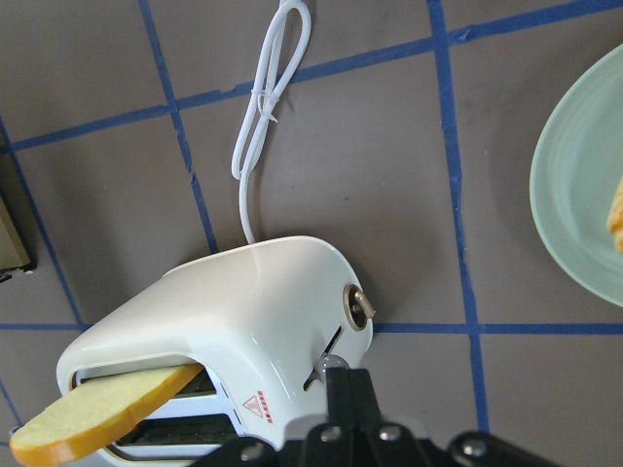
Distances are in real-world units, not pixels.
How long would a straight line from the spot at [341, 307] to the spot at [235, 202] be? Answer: Approximately 154 mm.
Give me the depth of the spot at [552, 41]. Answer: Approximately 306 mm.
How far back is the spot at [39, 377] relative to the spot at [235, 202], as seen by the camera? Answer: Approximately 228 mm.
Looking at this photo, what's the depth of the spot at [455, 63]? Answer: Approximately 332 mm.
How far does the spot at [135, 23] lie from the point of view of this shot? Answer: Approximately 411 mm.
